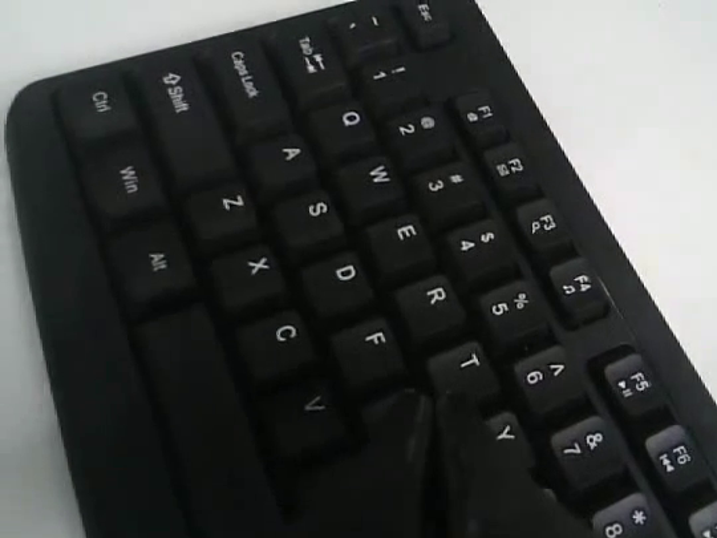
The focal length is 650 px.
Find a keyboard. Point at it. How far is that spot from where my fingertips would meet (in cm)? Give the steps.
Where the fingertips would meet: at (432, 476), depth ≈ 12.0 cm
Keyboard: at (296, 219), depth ≈ 16.6 cm
Ahead = object depth - fingertip depth = 16.6 - 12.0 = 4.6 cm
Right of the fingertips ≈ -3.4 cm
Down from the fingertips ≈ -5.2 cm
Straight-line distance = sqrt(ahead^2 + right^2 + down^2) = sqrt(4.6^2 + (-3.4)^2 + (-5.2)^2) = 7.7 cm
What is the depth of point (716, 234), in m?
0.20
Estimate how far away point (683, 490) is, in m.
0.15
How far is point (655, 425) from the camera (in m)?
0.16
